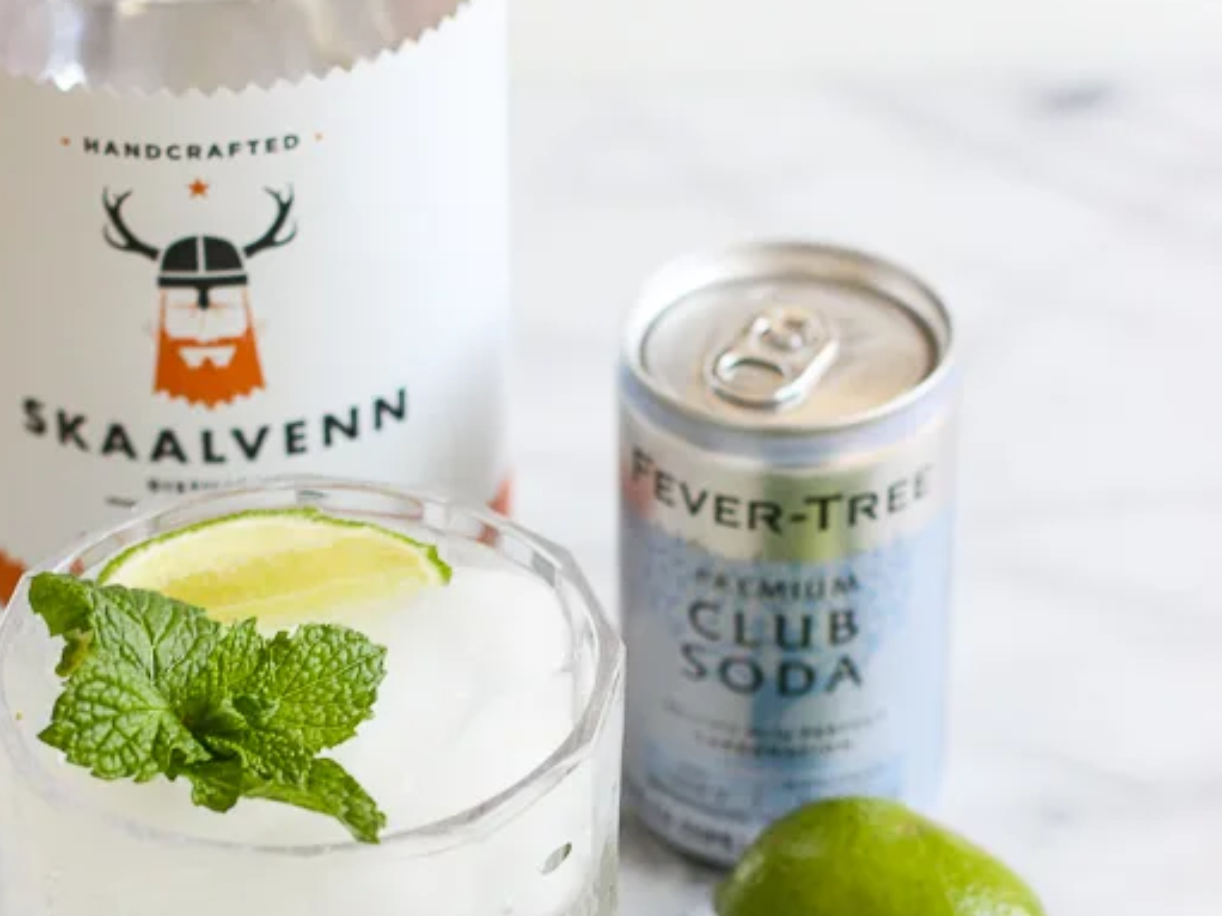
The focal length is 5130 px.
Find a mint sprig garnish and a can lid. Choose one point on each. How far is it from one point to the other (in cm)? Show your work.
Mint sprig garnish: pixel (209, 699), depth ~ 67.7 cm
Can lid: pixel (787, 338), depth ~ 77.9 cm
Gap in the image plane ~ 10.0 cm
Depth gap = 77.9 - 67.7 = 10.2 cm
Total distance = sqrt(gap in the image plane**2 + depth gap**2) = sqrt(10.0**2 + 10.2**2) = 14.3 cm
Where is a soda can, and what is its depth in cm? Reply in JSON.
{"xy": [783, 536], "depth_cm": 76.9}
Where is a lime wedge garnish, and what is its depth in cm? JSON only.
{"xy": [280, 565], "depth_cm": 70.9}
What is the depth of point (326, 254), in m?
0.771
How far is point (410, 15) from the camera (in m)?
0.774
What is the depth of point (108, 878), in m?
0.681
